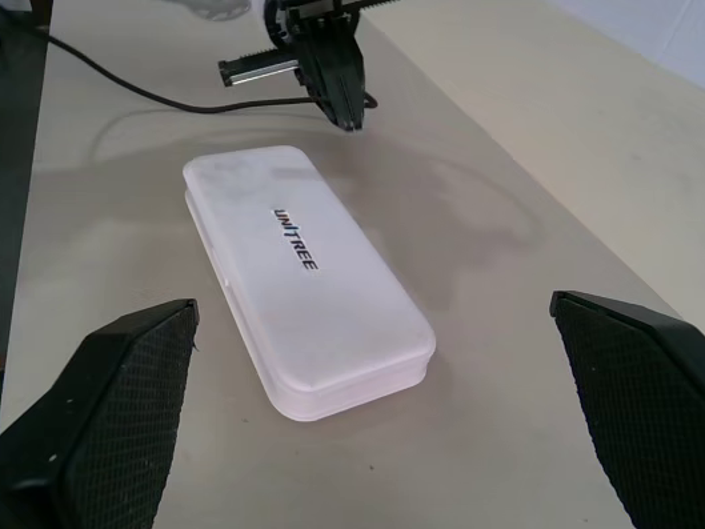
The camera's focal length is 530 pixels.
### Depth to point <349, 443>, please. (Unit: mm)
241 mm.

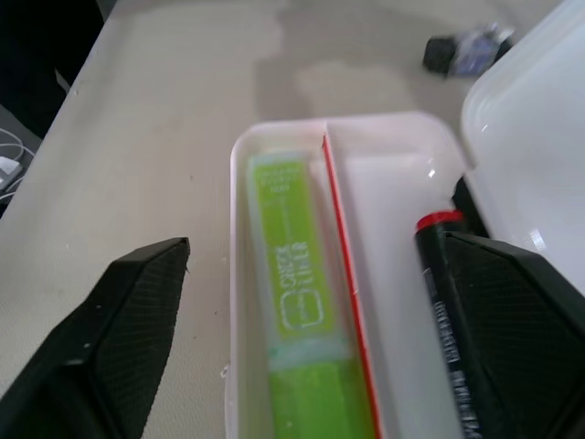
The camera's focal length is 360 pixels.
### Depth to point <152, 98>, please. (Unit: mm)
197 mm.

